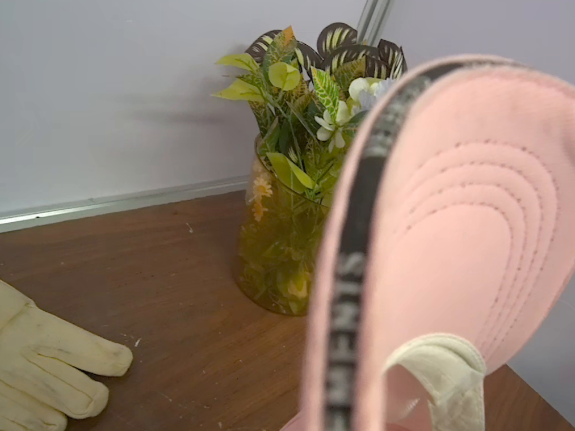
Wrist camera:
Question: Is the surface at (467, 81) farther from the camera than the surface at (294, 136)? Yes or no?
Answer: no

Question: Give me the range from the camera to the surface at (426, 37). I need it in centimetres. Reply in plain English.
Answer: The surface at (426, 37) sits about 61.1 centimeters away.

Question: What's the camera depth reading for the surface at (472, 115) (centimetres)? Reply in plain English.
Answer: Somewhere near 8.2 centimeters.

Question: Report the depth value at the surface at (127, 267). I need it in centimetres. Reply in plain English.
Answer: Roughly 46.0 centimeters from the viewpoint.

Question: Tell me the distance from the camera to the surface at (257, 110). I need it in centimetres. Reply in plain English.
Answer: I'd estimate 42.9 centimeters.

Question: Check whether the distance from the camera to the surface at (120, 184) exceeds 30 centimeters. Yes or no?
Answer: yes

Question: need distance the surface at (120, 184) to the surface at (294, 136)
I need it in centimetres. Reply in plain English.
Answer: Straight line: 26.4 centimeters.

